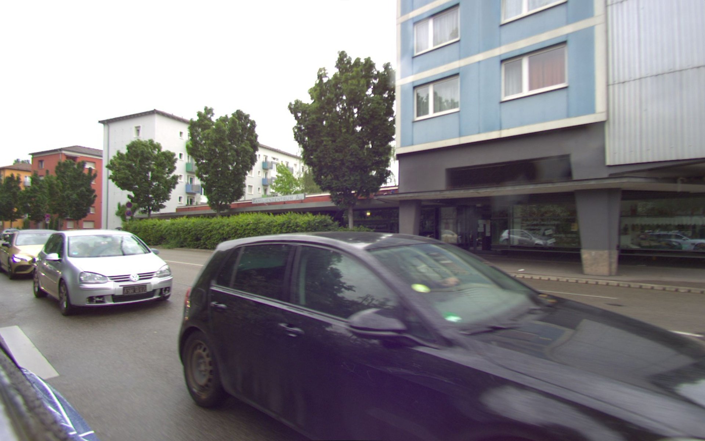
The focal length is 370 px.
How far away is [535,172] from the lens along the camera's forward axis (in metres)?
16.5

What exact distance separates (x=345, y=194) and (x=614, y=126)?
440 inches

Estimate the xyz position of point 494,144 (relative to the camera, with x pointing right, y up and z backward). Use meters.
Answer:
(5.43, 2.67, -13.50)

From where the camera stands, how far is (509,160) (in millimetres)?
13102

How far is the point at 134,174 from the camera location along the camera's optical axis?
3563 cm

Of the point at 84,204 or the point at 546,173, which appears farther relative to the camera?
the point at 84,204

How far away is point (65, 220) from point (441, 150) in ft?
196

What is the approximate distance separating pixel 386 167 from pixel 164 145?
3653 centimetres

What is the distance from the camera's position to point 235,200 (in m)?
28.5

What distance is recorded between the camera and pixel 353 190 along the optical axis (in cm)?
1812

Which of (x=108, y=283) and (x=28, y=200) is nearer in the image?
(x=108, y=283)

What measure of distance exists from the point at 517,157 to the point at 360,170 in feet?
26.9

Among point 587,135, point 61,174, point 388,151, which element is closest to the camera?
point 587,135

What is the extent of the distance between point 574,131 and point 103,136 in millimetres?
54850

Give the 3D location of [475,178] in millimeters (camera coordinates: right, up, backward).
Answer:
(6453, 1964, -18376)

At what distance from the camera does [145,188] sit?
35.2 meters

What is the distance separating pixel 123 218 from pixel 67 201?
9.16 m

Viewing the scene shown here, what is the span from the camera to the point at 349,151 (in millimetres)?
19366

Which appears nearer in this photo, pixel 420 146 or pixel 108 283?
pixel 108 283

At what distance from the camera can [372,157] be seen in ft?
61.5

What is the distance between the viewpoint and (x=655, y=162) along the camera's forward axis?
10.5m

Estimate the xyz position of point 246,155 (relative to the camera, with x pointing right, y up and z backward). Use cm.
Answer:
(-753, 463, -2751)

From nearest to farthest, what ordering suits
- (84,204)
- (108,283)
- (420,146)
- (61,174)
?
(108,283)
(420,146)
(84,204)
(61,174)
